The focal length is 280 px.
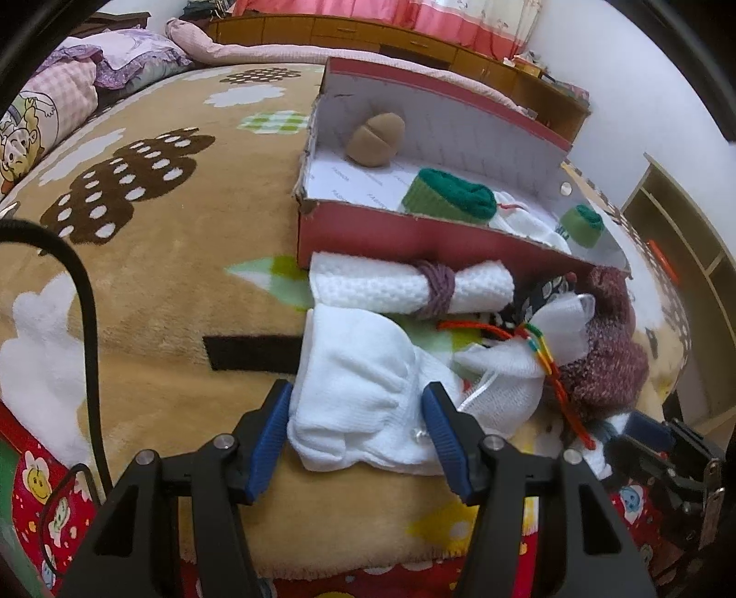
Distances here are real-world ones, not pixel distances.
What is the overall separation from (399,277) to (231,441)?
0.097 meters

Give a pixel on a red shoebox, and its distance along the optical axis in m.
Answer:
(414, 229), 0.125 m

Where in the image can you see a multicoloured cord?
[547,363]

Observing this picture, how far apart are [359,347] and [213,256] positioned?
0.102 meters

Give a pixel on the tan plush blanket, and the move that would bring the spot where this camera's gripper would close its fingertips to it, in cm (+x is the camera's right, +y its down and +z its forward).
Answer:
(152, 257), offset (-12.5, -7.0, 0.7)

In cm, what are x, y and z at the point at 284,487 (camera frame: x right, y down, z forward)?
(-2.8, 6.8, 9.3)

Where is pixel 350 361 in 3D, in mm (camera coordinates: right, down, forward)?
(-2, 17, 99)

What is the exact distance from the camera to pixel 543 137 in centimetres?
20.6

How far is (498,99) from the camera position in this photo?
0.829 m

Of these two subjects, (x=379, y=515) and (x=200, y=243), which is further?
(x=200, y=243)

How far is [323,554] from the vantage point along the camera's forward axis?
0.257ft

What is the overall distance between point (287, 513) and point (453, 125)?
1.030 ft

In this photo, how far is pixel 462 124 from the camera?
214mm

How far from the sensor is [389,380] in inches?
4.07

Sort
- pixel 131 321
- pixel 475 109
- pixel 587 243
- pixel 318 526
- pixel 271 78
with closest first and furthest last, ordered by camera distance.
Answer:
pixel 318 526 < pixel 131 321 < pixel 587 243 < pixel 475 109 < pixel 271 78

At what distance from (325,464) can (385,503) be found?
0.031m

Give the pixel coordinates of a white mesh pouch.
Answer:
(506, 386)

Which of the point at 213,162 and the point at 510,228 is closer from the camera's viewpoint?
the point at 510,228

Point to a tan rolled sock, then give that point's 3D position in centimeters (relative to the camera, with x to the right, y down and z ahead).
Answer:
(375,137), at (1.6, -14.4, 19.7)

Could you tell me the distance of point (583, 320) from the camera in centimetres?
9.7

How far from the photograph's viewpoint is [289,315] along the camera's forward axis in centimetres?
13.2

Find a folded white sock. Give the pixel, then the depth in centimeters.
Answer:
(354, 376), 10.0 centimeters

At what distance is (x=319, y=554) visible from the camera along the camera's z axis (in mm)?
78
